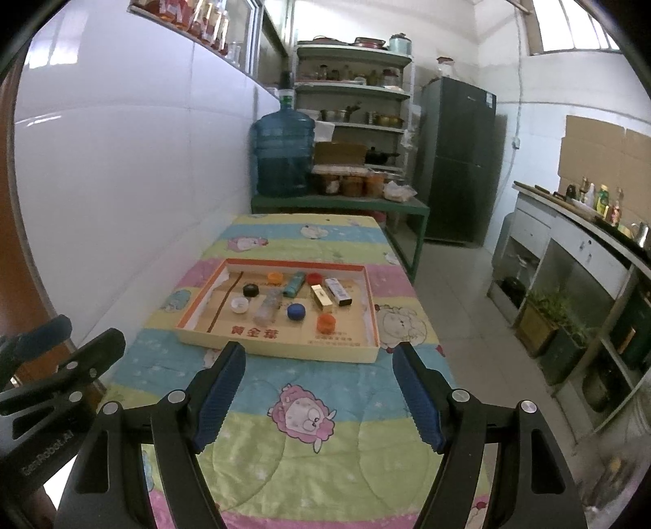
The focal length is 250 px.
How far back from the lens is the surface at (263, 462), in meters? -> about 0.209m
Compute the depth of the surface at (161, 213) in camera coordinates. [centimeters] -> about 41.7cm
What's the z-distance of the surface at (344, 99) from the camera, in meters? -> about 1.859m
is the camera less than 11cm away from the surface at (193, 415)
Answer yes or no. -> yes
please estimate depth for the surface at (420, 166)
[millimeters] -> about 1970mm
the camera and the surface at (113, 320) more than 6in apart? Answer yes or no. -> yes
